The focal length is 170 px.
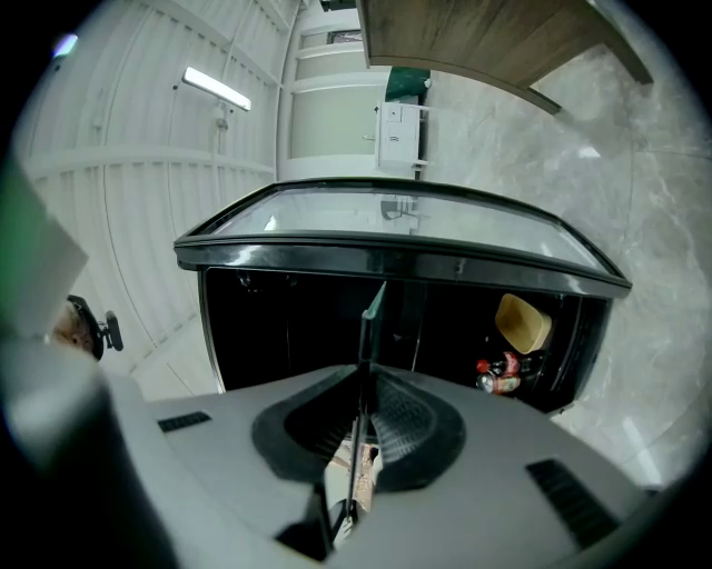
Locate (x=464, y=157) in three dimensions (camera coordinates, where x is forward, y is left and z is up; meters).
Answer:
(1.080, -0.849, 1.056)

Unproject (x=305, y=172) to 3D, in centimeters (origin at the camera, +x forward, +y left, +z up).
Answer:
(270.6, 106.4, 205.9)

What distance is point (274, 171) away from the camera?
8.662ft

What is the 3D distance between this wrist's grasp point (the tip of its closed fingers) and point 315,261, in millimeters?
120

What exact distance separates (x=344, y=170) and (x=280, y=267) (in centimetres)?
315.9

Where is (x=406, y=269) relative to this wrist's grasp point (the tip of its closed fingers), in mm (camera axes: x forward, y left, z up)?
(70, -54, 68)

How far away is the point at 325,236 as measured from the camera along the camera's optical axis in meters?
0.174

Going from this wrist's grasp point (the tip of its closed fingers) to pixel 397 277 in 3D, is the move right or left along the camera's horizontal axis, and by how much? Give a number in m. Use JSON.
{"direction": "right", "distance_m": 0.045}

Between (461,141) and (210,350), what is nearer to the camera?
(210,350)

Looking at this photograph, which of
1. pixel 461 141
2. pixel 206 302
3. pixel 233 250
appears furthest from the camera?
pixel 461 141

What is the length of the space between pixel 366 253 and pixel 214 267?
0.240 m

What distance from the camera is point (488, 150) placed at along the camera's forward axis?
29.44 inches

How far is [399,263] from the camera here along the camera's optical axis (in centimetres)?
17.4

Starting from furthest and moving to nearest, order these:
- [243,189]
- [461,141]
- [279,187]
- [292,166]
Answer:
[292,166], [243,189], [461,141], [279,187]

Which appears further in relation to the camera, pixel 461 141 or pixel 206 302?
pixel 461 141

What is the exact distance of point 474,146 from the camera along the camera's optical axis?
35.47 inches

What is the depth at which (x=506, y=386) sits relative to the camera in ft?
1.014

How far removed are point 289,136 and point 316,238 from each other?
12.419 ft

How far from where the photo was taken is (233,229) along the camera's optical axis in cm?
26.1

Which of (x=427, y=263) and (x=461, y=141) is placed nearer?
(x=427, y=263)

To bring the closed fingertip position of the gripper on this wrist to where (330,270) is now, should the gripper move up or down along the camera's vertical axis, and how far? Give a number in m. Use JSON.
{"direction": "up", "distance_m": 0.068}

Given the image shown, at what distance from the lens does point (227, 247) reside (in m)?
0.190

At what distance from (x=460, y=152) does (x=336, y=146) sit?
2.268 metres

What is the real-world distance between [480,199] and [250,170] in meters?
3.276

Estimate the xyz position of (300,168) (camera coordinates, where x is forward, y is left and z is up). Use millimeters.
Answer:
(2676, 1152, 2151)

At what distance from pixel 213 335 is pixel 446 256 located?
0.437 meters

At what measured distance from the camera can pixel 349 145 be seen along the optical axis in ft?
8.020
